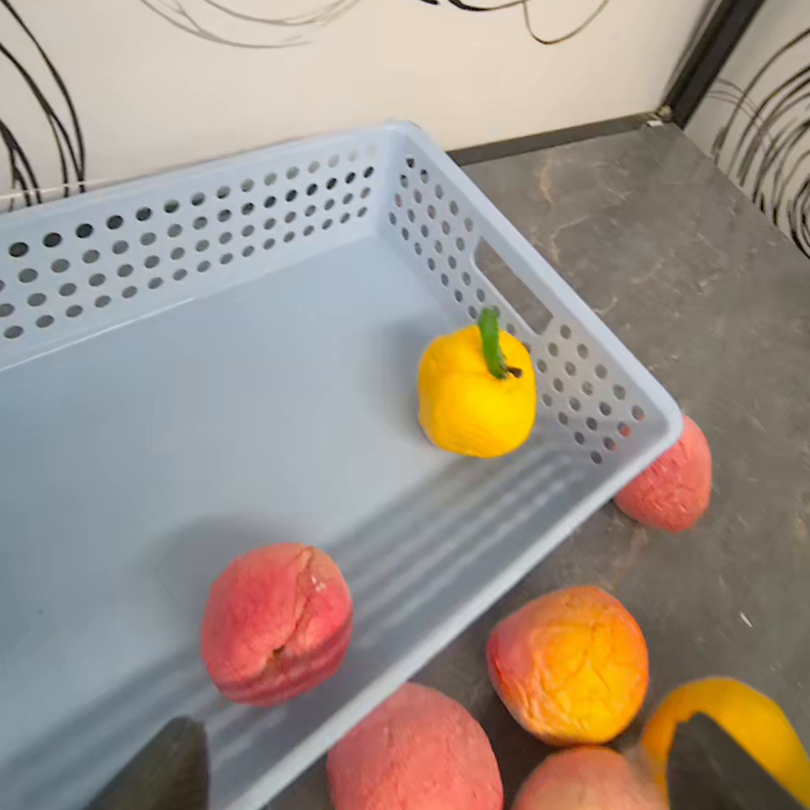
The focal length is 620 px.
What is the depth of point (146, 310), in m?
0.359
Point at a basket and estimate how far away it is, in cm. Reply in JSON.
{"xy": [40, 407], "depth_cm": 31.6}
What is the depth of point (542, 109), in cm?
61.1
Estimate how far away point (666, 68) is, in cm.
67.7
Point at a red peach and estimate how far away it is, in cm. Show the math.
Pixel: (279, 610)
Opposite edges: (201, 651), (350, 595)
Size in the image = √((350 - 201)² + (651 - 595)²) = 159 px
Physical size ≈ 6.1 cm
Depth = focal length × physical size / size in the image = 620 × 6.1 / 159 = 23.8 cm
